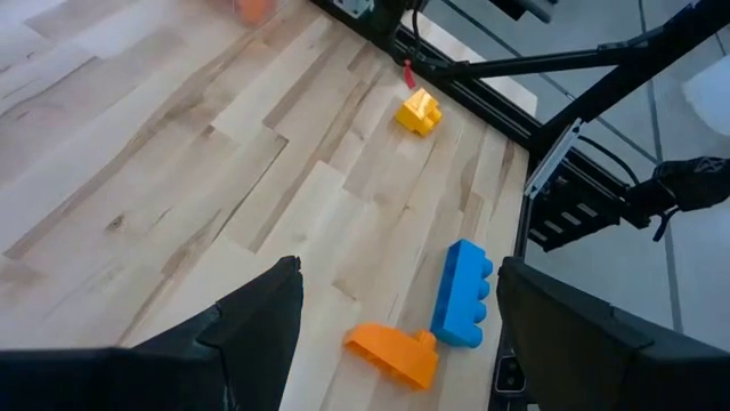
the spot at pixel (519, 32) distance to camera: 274.7 centimetres.
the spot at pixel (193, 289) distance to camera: 35.5 centimetres.
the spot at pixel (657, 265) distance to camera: 230.2 centimetres.
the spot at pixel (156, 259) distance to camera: 35.3 centimetres.
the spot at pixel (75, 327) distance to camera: 30.6 centimetres.
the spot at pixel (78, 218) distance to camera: 34.1 centimetres.
